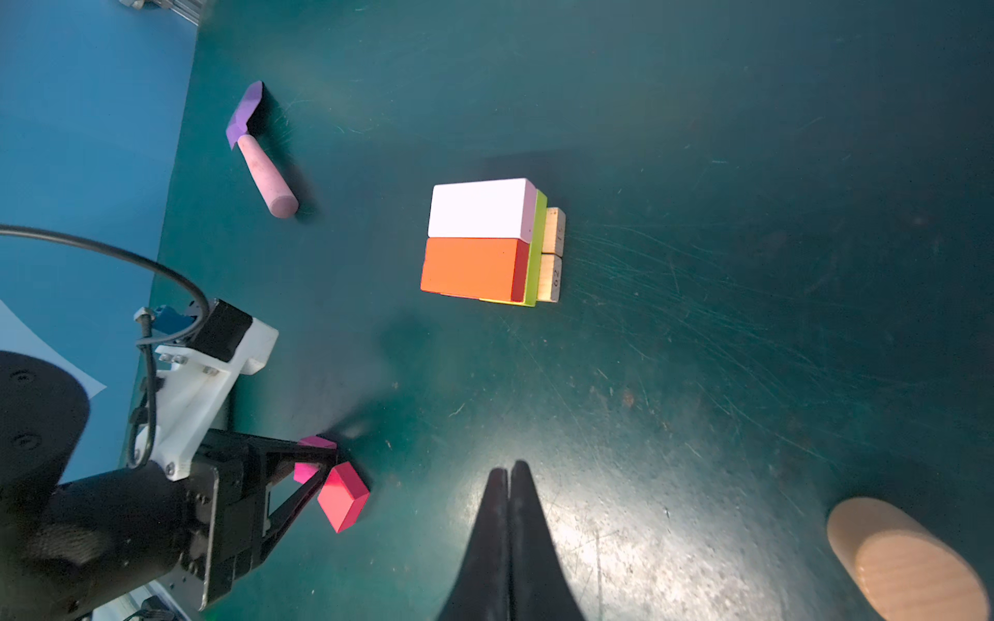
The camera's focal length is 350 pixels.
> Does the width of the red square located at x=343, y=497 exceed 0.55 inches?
Yes
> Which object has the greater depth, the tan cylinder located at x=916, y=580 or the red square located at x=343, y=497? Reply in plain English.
The red square is the more distant one.
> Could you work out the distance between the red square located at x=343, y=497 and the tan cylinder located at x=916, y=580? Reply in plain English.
Estimated: 11.4 inches.
